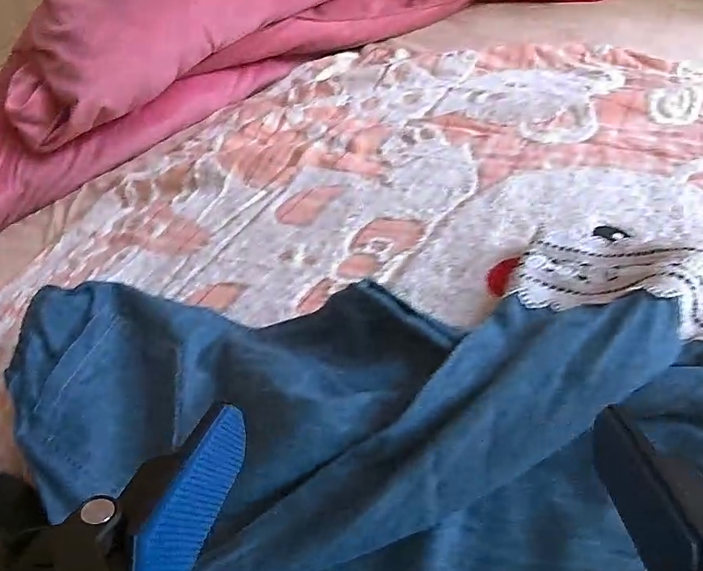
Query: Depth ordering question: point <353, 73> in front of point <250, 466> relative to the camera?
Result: no
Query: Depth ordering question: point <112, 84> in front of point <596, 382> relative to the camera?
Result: no
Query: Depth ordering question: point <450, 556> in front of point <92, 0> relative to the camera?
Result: yes
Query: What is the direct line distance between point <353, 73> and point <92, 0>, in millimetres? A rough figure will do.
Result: about 376mm
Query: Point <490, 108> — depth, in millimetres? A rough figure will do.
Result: about 455mm
